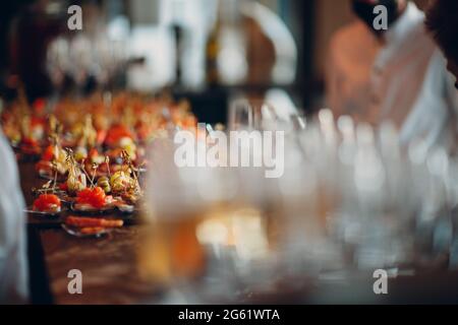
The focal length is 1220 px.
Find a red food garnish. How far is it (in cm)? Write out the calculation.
Pixel: (92, 197)
Edges: (77, 196), (106, 197)
Span in the image = sqrt((106 - 77)**2 + (197 - 196)**2) = 29 px
Real span ~ 4.0 cm
Depth = focal length * real span / span in the image = 1220 * 4.0 / 29 = 168.3 cm
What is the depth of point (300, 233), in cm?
152.4
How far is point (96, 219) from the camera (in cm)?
164.8
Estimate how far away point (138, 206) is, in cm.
168.3
